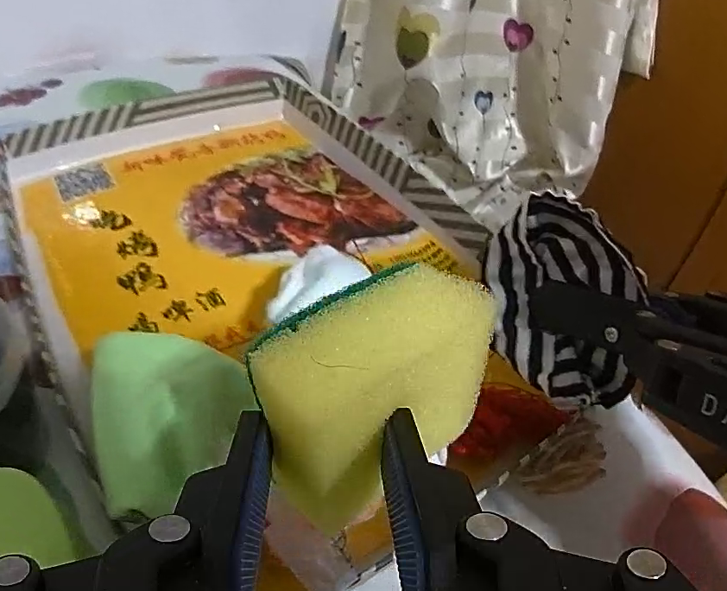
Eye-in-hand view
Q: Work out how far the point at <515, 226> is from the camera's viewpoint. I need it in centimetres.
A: It's roughly 20.1 cm from the lens.
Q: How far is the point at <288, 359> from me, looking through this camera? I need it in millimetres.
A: It's 107 mm away.
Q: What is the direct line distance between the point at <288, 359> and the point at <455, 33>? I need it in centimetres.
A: Looks like 60.7 cm.
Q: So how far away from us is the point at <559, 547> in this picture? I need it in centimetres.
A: The point at <559, 547> sits about 20.5 cm away.
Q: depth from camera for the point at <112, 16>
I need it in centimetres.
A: About 46.1 cm.
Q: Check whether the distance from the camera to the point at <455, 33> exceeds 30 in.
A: no
